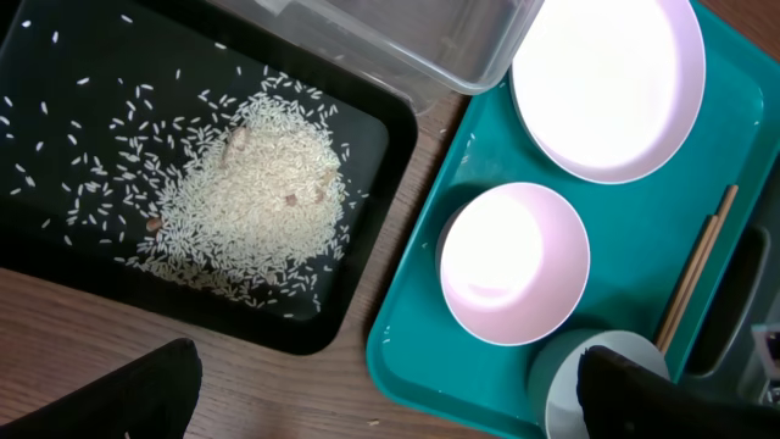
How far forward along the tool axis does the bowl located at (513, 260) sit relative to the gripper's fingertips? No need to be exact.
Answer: 21 centimetres
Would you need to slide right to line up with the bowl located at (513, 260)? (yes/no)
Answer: Yes
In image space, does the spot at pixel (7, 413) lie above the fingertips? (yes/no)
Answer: No
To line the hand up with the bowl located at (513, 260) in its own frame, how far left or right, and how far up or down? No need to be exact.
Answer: Right: 10 centimetres, down: 10 centimetres
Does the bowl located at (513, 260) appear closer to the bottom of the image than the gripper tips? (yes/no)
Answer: No
